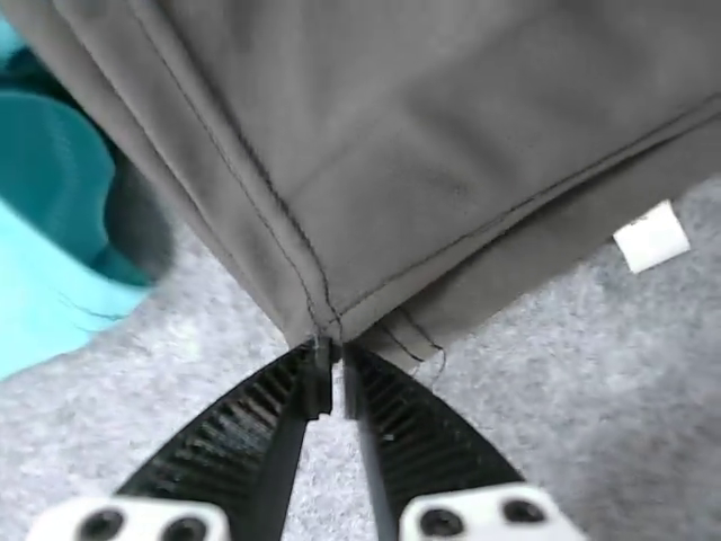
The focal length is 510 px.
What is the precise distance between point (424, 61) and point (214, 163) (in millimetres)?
57

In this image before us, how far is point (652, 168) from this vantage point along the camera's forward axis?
12.0cm

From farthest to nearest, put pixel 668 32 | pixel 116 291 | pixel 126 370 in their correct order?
pixel 126 370 → pixel 116 291 → pixel 668 32

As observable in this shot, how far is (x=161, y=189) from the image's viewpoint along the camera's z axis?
0.431 ft

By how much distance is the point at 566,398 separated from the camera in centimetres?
14.5

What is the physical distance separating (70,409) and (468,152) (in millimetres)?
145

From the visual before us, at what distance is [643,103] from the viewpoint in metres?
0.116

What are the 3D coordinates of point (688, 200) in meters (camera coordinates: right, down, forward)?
(0.082, -0.016, 0.125)

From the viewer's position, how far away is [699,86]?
11.3 centimetres

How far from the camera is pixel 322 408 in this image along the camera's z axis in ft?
0.384

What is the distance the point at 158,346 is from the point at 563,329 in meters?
0.117

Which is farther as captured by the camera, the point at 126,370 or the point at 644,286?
the point at 126,370

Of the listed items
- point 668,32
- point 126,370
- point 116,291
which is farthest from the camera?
point 126,370

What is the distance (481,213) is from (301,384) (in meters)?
0.060

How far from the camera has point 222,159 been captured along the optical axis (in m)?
0.131

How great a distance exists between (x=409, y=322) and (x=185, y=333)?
0.219ft

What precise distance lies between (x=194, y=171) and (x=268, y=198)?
2.0 centimetres

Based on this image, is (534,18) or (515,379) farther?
(515,379)

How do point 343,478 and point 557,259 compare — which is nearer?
point 557,259

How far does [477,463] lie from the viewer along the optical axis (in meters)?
0.085

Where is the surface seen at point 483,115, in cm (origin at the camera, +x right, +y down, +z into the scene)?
(3.1, -3.5, 12.1)

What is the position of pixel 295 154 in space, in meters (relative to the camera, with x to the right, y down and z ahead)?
(-0.014, -0.028, 0.130)

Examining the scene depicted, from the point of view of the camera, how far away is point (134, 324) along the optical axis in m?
0.154
